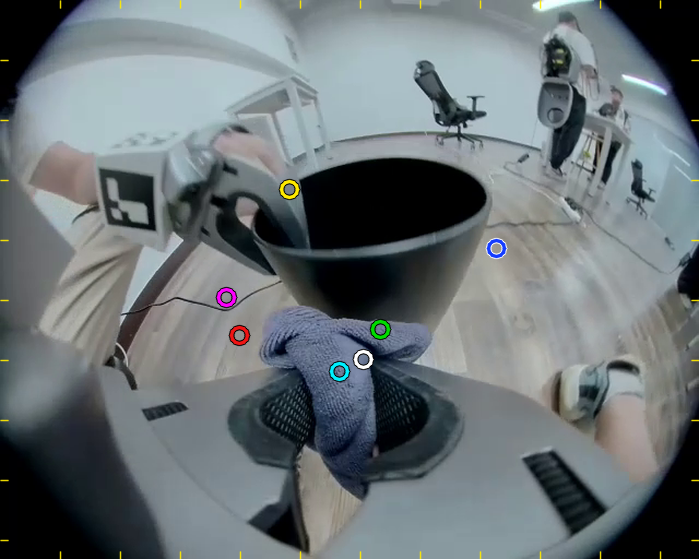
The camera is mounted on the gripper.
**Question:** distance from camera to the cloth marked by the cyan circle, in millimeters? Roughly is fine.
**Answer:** 57mm

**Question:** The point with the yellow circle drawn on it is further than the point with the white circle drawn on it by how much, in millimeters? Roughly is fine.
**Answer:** 68mm

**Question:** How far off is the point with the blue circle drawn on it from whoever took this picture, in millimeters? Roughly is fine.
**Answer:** 380mm

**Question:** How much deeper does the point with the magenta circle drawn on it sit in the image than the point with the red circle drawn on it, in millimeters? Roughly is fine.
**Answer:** 95mm

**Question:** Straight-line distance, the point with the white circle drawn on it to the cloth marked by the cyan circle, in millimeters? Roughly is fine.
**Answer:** 13mm

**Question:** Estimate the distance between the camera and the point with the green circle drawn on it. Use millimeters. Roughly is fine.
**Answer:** 72mm

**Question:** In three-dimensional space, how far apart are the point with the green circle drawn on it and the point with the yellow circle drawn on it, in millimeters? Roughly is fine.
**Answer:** 136mm

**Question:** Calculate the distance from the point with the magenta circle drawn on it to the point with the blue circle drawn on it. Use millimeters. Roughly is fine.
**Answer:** 822mm

